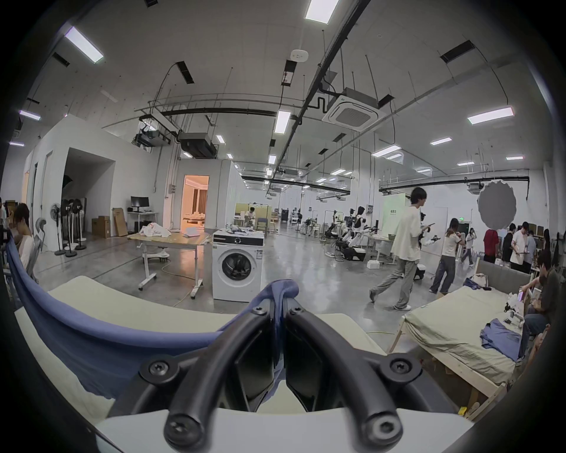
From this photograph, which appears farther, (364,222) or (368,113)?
(364,222)

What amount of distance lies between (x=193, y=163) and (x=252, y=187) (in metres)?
3.204

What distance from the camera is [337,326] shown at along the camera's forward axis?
78.9 cm

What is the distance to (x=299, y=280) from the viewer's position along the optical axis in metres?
2.893

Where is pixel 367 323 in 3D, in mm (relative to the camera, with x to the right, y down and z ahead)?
(984, 1131, 1592)

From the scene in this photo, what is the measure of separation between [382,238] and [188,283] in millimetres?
4666

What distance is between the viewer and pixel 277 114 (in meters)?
3.360

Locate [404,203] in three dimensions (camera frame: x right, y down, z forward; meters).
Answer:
(3.498, -0.687, 3.982)

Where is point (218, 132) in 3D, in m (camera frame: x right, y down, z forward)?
(-3.452, -5.026, 7.608)

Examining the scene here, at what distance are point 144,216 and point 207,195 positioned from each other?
105.51 inches

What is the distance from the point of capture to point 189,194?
21.085 ft

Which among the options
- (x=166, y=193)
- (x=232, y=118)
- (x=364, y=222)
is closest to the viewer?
(x=364, y=222)

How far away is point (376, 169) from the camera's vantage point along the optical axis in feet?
20.909

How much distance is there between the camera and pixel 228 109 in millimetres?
3526

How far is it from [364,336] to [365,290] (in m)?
2.183

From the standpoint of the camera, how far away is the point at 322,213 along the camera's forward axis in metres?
8.356

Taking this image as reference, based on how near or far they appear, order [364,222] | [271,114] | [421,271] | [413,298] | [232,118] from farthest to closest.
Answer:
[232,118] → [364,222] → [271,114] → [421,271] → [413,298]

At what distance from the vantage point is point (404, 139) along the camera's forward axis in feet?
18.454

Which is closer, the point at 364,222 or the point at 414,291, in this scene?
the point at 414,291

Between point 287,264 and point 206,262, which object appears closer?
point 206,262

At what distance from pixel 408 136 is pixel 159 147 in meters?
10.429

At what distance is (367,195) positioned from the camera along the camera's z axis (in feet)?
21.109

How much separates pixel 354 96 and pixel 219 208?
5.907 meters
